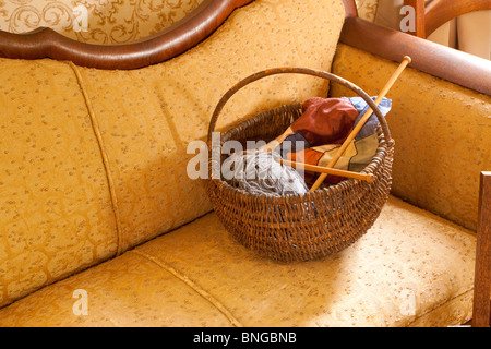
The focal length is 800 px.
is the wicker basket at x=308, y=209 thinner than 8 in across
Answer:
no
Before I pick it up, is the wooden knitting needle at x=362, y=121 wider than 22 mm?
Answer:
no
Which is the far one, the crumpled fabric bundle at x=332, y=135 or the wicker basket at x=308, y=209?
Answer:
the crumpled fabric bundle
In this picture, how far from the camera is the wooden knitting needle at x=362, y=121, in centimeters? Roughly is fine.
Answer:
around 150 cm
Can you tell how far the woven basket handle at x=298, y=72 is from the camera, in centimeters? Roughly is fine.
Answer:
around 142 cm
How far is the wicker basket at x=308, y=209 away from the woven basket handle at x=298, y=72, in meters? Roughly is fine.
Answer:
around 0.26 m
